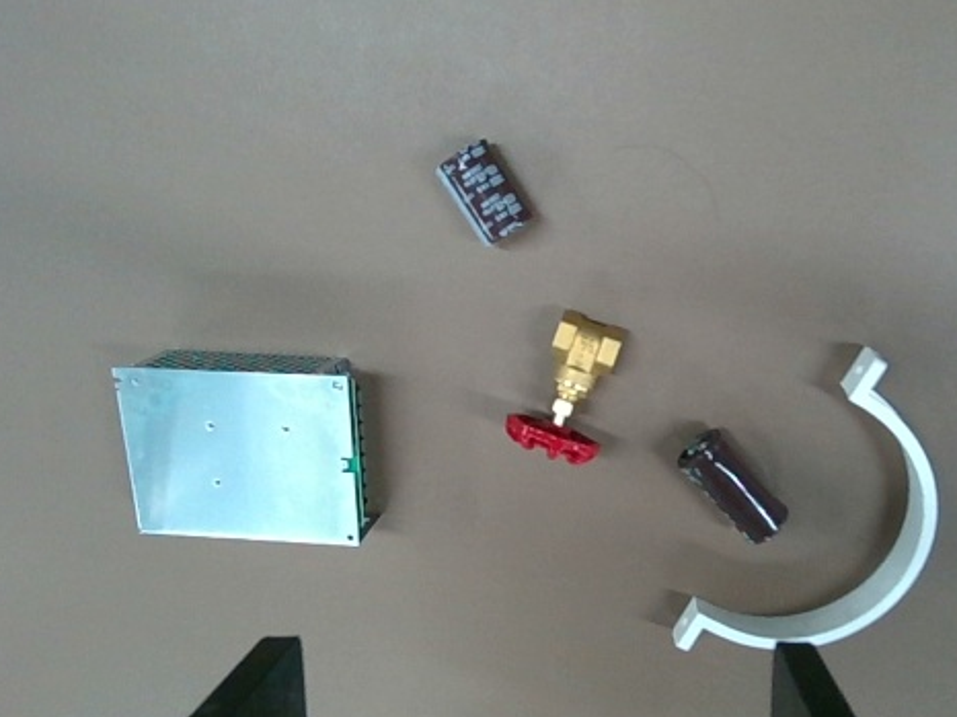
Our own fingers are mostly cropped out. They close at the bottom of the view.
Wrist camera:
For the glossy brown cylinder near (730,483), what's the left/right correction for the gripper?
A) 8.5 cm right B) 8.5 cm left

A)

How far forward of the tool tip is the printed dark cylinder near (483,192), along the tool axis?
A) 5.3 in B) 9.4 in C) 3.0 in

B)

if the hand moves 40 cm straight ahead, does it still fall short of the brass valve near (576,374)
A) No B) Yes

A)

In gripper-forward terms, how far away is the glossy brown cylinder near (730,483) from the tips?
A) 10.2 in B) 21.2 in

A)

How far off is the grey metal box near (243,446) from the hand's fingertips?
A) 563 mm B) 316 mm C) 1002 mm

B)

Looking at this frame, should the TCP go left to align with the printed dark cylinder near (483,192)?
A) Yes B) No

A)

